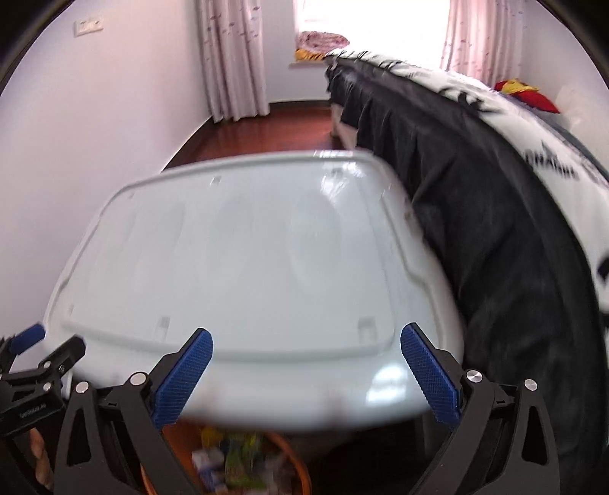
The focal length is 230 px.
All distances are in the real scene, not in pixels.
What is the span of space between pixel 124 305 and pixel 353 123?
730 mm

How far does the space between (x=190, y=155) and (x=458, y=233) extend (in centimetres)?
156.4

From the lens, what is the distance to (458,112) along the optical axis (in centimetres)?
18.9

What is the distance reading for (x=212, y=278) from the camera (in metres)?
0.269

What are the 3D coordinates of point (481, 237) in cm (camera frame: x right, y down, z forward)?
(18.5, -2.8, 19.6)

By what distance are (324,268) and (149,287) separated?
0.232 m

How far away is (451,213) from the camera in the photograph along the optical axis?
25.3 centimetres

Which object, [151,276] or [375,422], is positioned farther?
[151,276]

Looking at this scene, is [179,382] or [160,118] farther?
[160,118]

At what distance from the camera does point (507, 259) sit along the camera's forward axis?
16.1cm

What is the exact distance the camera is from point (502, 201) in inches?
6.33

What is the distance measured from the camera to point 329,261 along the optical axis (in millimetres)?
278

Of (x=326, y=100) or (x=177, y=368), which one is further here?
(x=326, y=100)

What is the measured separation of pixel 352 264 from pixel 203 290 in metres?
0.180

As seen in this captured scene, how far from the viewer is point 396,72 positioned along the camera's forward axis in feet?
0.989

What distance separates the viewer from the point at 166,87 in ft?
2.843

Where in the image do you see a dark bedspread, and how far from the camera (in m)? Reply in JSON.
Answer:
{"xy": [495, 228], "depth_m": 0.174}

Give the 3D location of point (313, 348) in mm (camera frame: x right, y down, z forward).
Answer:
(6, 80, 213)
